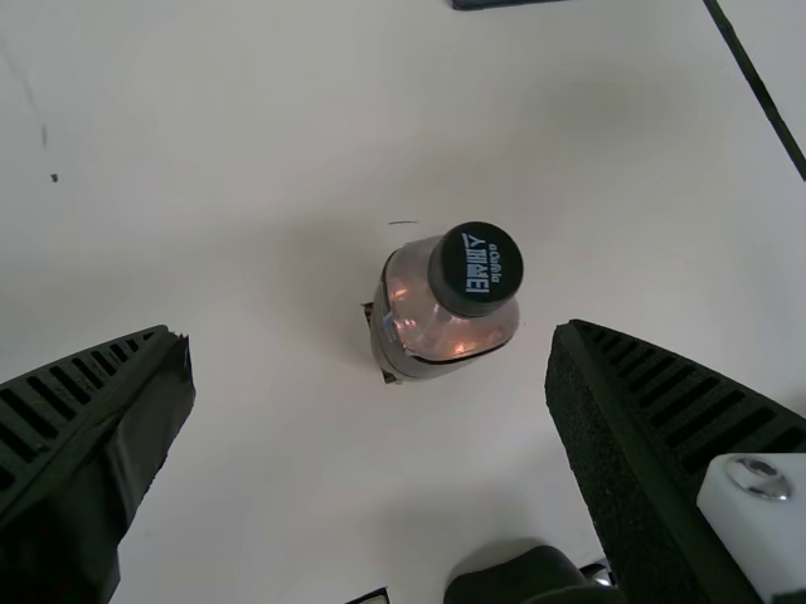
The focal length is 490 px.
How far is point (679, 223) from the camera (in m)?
0.444
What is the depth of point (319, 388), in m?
0.345
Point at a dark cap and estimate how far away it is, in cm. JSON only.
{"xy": [476, 261], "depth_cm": 20.6}
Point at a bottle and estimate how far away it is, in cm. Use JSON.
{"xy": [443, 305], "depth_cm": 21.7}
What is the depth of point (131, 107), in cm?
38.1
